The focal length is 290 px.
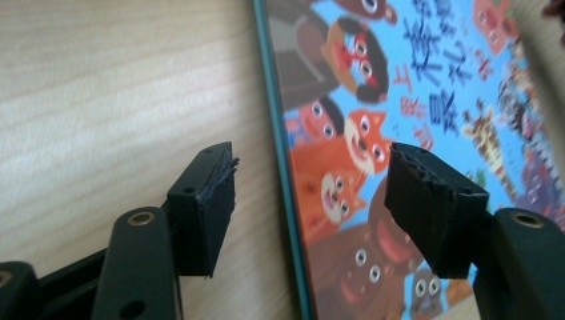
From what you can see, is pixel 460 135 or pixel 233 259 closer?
pixel 233 259

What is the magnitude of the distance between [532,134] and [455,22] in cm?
11.2

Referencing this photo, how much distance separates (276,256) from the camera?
0.12 metres

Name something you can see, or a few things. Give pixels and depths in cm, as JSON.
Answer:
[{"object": "cover", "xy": [412, 86], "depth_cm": 15.8}]

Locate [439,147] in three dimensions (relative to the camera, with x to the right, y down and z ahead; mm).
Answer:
(87, -7, 161)

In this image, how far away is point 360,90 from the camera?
0.424ft

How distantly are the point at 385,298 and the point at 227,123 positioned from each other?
0.312 ft

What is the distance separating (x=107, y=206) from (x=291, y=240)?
0.222 ft

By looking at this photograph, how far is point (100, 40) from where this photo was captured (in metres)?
0.10

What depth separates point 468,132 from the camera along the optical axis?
0.18 m

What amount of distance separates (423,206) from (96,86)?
0.360ft

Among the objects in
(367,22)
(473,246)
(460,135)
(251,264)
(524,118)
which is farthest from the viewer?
(524,118)

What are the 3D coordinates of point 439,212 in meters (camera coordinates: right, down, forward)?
(0.038, 0.013, 0.070)

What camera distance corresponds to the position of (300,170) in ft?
0.33

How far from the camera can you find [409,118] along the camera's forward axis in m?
0.15

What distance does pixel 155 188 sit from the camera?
10.1 cm

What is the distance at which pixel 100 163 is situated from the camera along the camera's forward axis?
0.10 m

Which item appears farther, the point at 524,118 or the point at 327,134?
the point at 524,118
